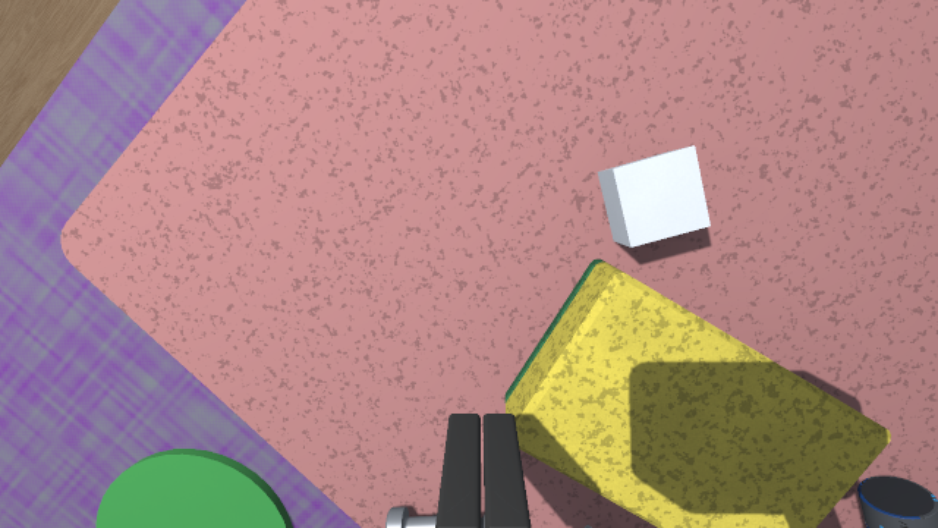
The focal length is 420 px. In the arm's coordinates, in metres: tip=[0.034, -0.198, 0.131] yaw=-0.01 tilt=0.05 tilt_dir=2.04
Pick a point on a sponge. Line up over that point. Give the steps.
Sponge: pixel (682, 415)
Where the gripper would land: (483, 377)
Error right in the picture ~ 0.062 m
Error up in the picture ~ 0.002 m
Picture right, in the arm's axes = (cos(yaw), sin(yaw)) = (cos(-0.01), sin(-0.01)) = (1.000, -0.010)
Picture up, in the arm's axes = (-sin(yaw), cos(yaw)) = (0.010, 1.000)
Move = error right * picture right + error up * picture up = 0.062 * (1.000, -0.010) + 0.002 * (0.010, 1.000) = (0.062, 0.001) m
Target = tip + move = (0.034, -0.198) + (0.062, 0.001) = (0.096, -0.197) m
Length of the move = sqrt(0.062**2 + 0.001**2) = 0.062 m
Lined up before the move (within 0.02 m)? 0.062 >= 0.02, so no
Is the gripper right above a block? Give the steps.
Block: pixel (654, 197)
Where the gripper would land: (483, 377)
Error right in the picture ~ 0.054 m
Error up in the picture ~ 0.069 m
Picture right, in the arm's axes = (cos(yaw), sin(yaw)) = (cos(-0.01), sin(-0.01)) = (1.000, -0.010)
Picture up, in the arm's axes = (-sin(yaw), cos(yaw)) = (0.010, 1.000)
Move = error right * picture right + error up * picture up = 0.054 * (1.000, -0.010) + 0.069 * (0.010, 1.000) = (0.055, 0.068) m
Target = tip + move = (0.034, -0.198) + (0.055, 0.068) = (0.089, -0.130) m
Length of the move = sqrt(0.055**2 + 0.068**2) = 0.087 m
Lined up (within 0.02 m)? 0.087 >= 0.02, so no
